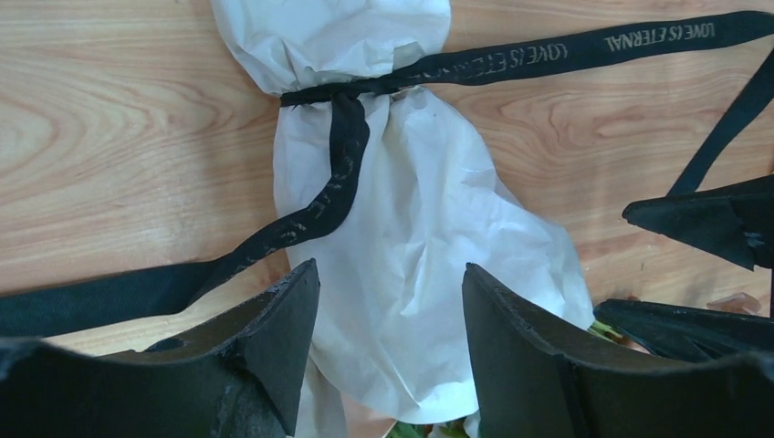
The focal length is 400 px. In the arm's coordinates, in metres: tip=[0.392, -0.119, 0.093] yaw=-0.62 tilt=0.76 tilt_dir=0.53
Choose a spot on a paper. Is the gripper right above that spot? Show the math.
Paper: pixel (436, 218)
Going straight down, the gripper lands at: (370, 251)
Offset right in the picture: about 0.037 m
Offset up in the picture: about 0.010 m
Picture right, in the arm's axes = (cos(yaw), sin(yaw)) = (cos(-0.62), sin(-0.62)) = (0.814, -0.581)
Picture up, in the arm's axes = (-sin(yaw), cos(yaw)) = (0.581, 0.814)
Move = offset right * picture right + offset up * picture up = 0.037 * (0.814, -0.581) + 0.010 * (0.581, 0.814) = (0.036, -0.013) m
Goal = tip + move = (0.392, -0.119) + (0.036, -0.013) = (0.428, -0.132) m
Distance to move = sqrt(0.036^2 + (-0.013)^2) = 0.038 m
Lined up (within 0.02 m)? 0.038 >= 0.02, so no
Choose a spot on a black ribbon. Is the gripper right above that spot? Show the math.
Black ribbon: pixel (154, 291)
Going straight down, the gripper lands at: (370, 251)
Offset right in the picture: about -0.094 m
Offset up in the picture: about -0.028 m
Picture right, in the arm's axes = (cos(yaw), sin(yaw)) = (cos(-0.62), sin(-0.62)) = (0.814, -0.581)
Picture up, in the arm's axes = (-sin(yaw), cos(yaw)) = (0.581, 0.814)
Move = offset right * picture right + offset up * picture up = -0.094 * (0.814, -0.581) + (-0.028) * (0.581, 0.814) = (-0.093, 0.032) m
Goal = tip + move = (0.392, -0.119) + (-0.093, 0.032) = (0.299, -0.087) m
Distance to move = sqrt((-0.093)^2 + 0.032^2) = 0.098 m
Lined up (within 0.02 m)? 0.098 >= 0.02, so no
